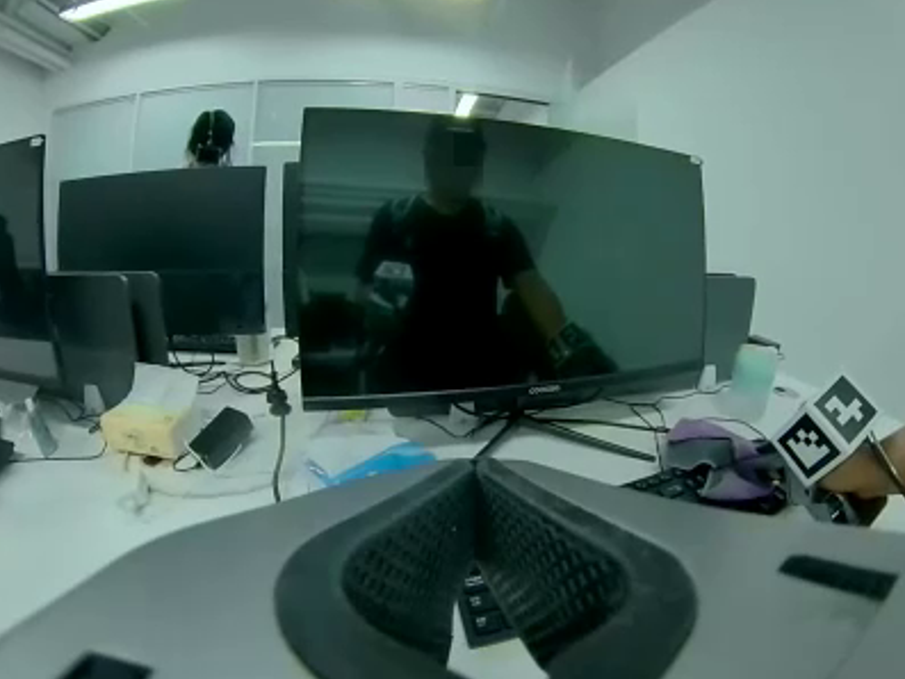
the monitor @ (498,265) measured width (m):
0.38
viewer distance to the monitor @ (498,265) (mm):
435
